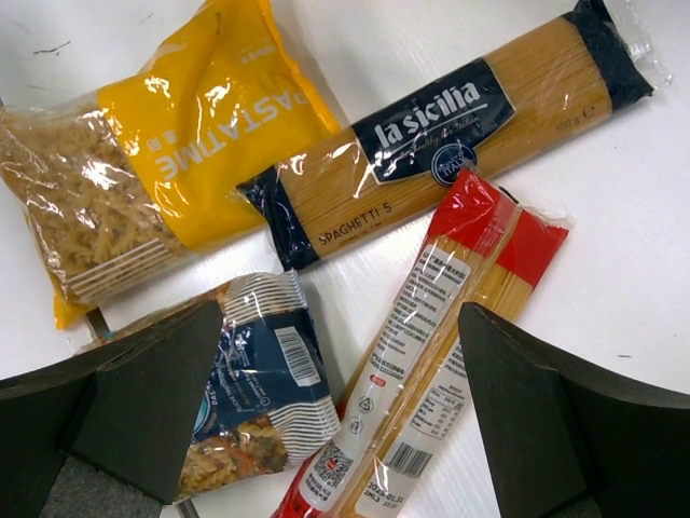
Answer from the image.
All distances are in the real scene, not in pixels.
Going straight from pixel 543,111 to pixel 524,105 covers 1.4 centimeters.
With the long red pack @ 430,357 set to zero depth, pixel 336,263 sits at 4.7 centimeters.
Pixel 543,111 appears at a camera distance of 28.4 centimeters.
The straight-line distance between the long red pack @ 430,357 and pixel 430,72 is 21.3 centimeters.
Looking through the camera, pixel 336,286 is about 32.8 centimeters away.
